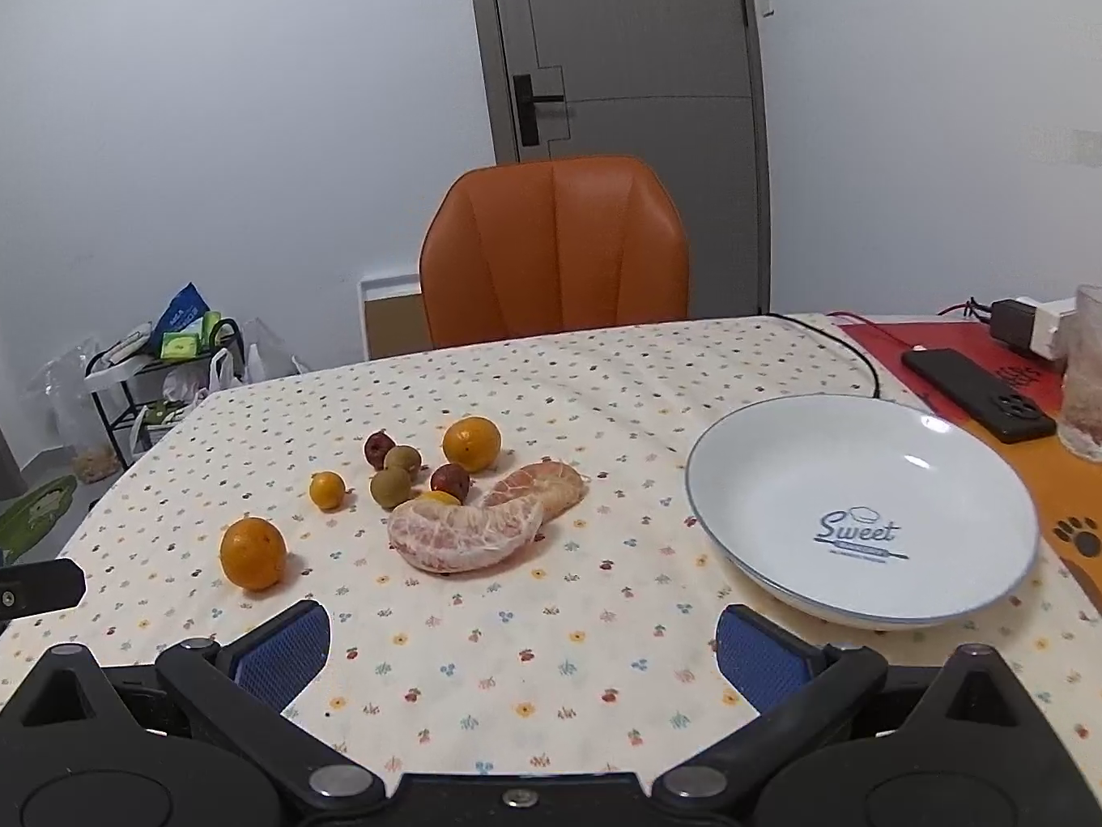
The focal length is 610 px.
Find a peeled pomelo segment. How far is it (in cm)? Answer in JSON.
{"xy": [442, 540], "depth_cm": 33.1}
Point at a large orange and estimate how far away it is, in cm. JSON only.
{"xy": [253, 551], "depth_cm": 32.8}
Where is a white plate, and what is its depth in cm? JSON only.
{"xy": [874, 514], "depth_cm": 31.5}
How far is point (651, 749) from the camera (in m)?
0.223
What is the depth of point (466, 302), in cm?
107.1
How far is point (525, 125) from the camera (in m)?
1.700
